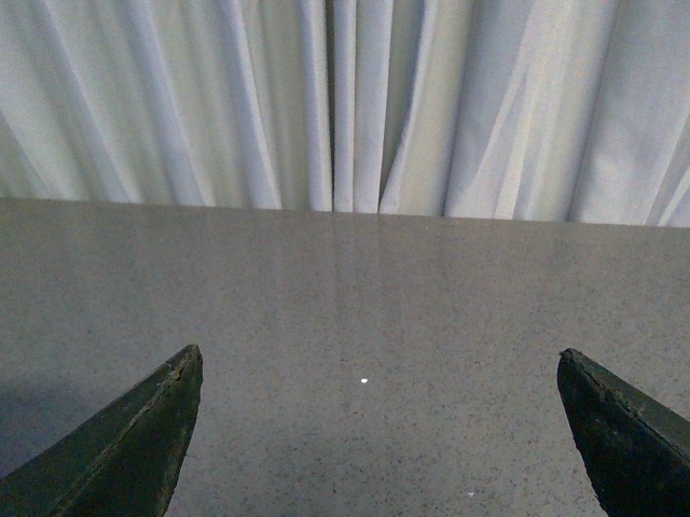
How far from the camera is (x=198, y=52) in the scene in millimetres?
619

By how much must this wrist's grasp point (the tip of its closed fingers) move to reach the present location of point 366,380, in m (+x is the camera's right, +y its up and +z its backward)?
(0.011, -0.087, -0.300)

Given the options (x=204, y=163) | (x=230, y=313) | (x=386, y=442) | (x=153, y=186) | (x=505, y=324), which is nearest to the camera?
(x=386, y=442)

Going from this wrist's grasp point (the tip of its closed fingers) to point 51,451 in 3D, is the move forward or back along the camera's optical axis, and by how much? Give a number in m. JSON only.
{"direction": "back", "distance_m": 0.035}

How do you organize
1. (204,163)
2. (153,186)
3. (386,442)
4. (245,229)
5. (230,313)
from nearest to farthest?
(386,442), (230,313), (245,229), (204,163), (153,186)

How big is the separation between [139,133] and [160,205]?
12.3 centimetres

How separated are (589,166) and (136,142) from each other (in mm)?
706

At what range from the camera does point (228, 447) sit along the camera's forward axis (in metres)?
0.346

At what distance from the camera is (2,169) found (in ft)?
2.500

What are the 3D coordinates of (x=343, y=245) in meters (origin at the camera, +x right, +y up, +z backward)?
(-0.003, 0.027, -0.614)

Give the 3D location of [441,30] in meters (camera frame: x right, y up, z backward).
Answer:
(0.119, 0.289, -0.527)

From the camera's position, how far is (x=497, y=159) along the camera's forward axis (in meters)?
0.591

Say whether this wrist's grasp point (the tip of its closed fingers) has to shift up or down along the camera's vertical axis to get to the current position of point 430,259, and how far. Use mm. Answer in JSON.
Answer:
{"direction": "up", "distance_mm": 29}

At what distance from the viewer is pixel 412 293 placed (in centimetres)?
51.1

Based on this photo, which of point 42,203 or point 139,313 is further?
point 42,203

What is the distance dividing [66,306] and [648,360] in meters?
0.635

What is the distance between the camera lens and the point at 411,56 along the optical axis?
0.543 m

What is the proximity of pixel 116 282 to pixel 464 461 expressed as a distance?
461 millimetres

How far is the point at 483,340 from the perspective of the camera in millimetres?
440

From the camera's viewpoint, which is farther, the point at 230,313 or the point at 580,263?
the point at 580,263

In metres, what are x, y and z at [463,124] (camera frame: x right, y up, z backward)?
(0.161, 0.191, -0.586)

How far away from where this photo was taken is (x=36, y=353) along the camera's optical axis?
1.453ft

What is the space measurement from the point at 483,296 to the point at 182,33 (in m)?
0.549

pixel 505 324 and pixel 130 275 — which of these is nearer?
pixel 505 324

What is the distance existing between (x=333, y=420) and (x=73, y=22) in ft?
2.171

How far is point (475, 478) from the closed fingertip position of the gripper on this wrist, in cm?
27.2

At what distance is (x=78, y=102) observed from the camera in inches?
26.37
